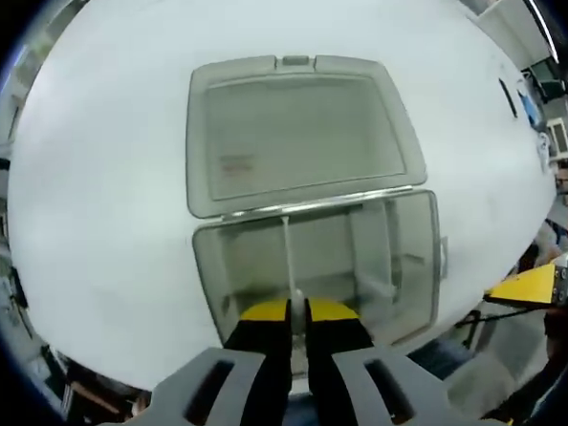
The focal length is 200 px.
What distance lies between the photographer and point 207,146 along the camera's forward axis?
0.408 ft

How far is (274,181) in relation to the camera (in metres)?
0.131

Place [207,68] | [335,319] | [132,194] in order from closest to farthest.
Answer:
[335,319]
[207,68]
[132,194]

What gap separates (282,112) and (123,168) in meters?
0.151

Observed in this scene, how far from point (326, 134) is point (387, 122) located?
0.057 m

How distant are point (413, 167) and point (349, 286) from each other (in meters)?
0.111

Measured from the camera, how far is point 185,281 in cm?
14.7

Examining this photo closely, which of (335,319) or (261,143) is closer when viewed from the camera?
(335,319)

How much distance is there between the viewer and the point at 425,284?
131 mm

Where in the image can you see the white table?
[95,181]

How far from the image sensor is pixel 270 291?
15.2cm

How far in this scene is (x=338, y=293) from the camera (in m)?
0.158

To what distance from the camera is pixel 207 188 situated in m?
0.121

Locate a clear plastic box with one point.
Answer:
[214, 276]

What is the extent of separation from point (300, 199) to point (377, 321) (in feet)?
0.450

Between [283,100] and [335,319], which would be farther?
[283,100]

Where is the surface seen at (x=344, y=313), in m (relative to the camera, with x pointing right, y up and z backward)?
(0.028, -0.048, -0.085)

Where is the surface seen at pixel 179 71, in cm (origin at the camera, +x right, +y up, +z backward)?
(-10.6, 13.9, -14.4)

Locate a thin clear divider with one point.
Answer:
[288,262]

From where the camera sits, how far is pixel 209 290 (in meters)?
0.109
